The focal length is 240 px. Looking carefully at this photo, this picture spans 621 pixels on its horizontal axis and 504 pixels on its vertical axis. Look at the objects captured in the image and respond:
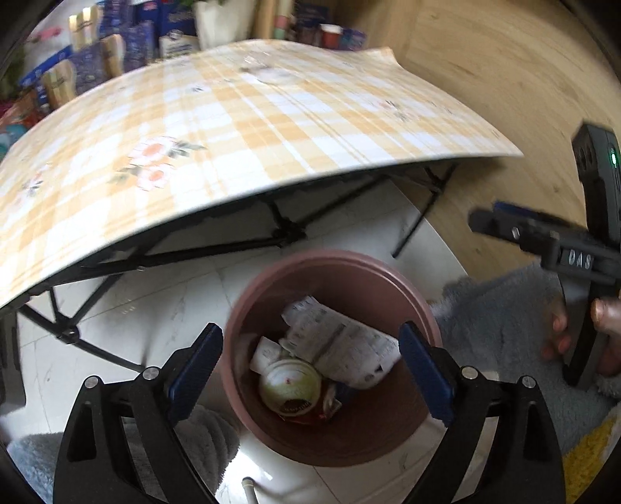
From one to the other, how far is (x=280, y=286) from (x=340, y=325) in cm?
9.2

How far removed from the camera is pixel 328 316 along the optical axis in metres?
0.297

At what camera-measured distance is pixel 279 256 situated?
69.1 centimetres

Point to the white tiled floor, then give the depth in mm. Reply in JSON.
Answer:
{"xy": [128, 310], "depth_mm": 520}

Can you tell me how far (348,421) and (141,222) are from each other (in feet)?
1.199

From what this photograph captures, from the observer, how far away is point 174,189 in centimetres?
12.2

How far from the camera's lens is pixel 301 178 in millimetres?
141

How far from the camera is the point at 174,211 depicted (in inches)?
4.46

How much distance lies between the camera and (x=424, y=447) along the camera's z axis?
17.45 inches

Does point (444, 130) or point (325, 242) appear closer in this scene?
point (444, 130)

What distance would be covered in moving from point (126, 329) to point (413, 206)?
1.102 m

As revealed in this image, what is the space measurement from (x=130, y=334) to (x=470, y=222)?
28.62 inches

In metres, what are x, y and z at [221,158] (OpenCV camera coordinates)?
(-0.058, -0.066, 0.142)

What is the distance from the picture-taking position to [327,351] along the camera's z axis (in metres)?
0.314

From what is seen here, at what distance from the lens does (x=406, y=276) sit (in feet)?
2.369

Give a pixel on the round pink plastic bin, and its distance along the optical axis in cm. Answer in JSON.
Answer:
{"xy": [388, 434], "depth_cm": 20.8}

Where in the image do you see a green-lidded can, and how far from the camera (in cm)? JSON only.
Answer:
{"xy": [290, 382], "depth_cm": 29.7}

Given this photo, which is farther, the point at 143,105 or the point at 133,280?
the point at 133,280

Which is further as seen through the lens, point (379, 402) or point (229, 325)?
point (379, 402)

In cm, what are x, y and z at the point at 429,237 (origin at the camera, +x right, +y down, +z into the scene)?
(46.4, -7.9, 83.2)

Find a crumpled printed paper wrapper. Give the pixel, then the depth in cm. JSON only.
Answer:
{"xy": [342, 341], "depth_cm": 31.0}
